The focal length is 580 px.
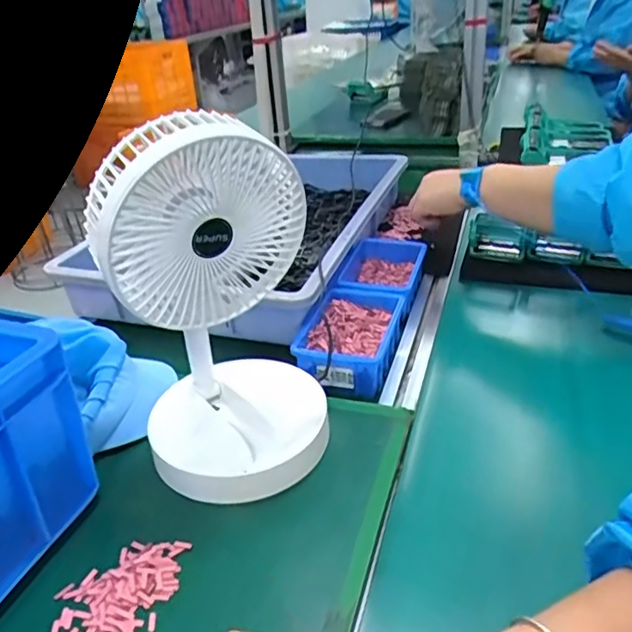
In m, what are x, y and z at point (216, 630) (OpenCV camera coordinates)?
(-0.064, 0.205, 0.376)

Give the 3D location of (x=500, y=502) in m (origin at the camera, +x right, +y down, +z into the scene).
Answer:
(0.256, 0.259, 0.804)

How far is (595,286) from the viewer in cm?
77.1

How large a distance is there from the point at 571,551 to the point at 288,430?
51.5 cm

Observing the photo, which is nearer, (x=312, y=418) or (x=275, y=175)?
(x=275, y=175)

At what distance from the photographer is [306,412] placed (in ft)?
1.713

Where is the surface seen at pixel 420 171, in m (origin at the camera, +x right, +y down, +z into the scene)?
(0.231, -0.321, 1.283)

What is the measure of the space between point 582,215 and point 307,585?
0.490 meters

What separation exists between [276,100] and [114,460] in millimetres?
947

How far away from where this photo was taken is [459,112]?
1.121m

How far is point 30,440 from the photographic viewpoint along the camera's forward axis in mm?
402

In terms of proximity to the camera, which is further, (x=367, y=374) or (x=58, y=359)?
(x=367, y=374)

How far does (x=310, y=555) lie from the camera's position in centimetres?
42.5

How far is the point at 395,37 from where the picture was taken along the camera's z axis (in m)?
2.352

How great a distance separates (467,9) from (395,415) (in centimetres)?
76.1

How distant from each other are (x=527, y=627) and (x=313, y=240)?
64.1cm

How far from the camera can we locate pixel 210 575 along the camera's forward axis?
410mm

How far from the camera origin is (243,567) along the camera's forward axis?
0.415 metres

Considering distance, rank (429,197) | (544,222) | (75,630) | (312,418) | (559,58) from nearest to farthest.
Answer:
(75,630) < (312,418) < (544,222) < (429,197) < (559,58)

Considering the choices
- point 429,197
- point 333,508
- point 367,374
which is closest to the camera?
point 333,508

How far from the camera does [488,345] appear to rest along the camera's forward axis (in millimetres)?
740

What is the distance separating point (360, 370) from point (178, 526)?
0.228 metres

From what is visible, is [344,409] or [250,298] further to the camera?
[344,409]
